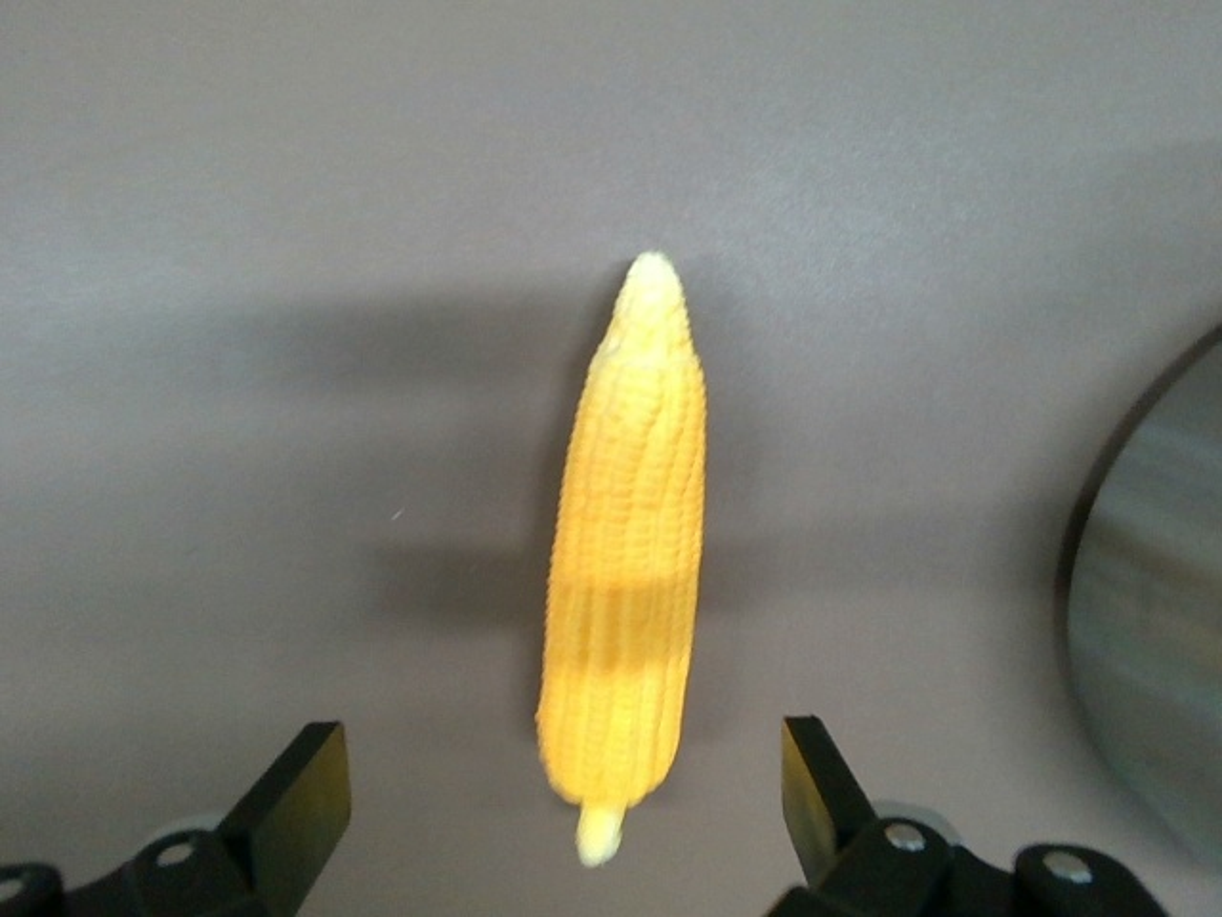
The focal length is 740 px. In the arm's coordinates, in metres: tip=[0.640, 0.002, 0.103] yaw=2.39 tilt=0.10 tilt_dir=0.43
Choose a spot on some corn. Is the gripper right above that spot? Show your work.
Corn: at (631, 524)
Going straight down, the gripper lands at: (585, 612)
Error right in the image ≈ 0.014 m
Error up in the image ≈ 0.029 m
Image right, in the arm's axes = (cos(yaw), sin(yaw)) = (cos(2.39), sin(2.39)) = (-0.731, 0.683)
Image up, in the arm's axes = (-sin(yaw), cos(yaw)) = (-0.683, -0.731)
Move = error right × image right + error up × image up = 0.014 × (-0.731, 0.683) + 0.029 × (-0.683, -0.731) = (-0.030, -0.012) m
Goal = tip + move = (0.640, 0.002) + (-0.030, -0.012) = (0.610, -0.010) m
Length of the move = √((-0.030)² + (-0.012)²) = 0.032 m
Lined up (within 0.02 m)? 0.032 ≥ 0.02, so no
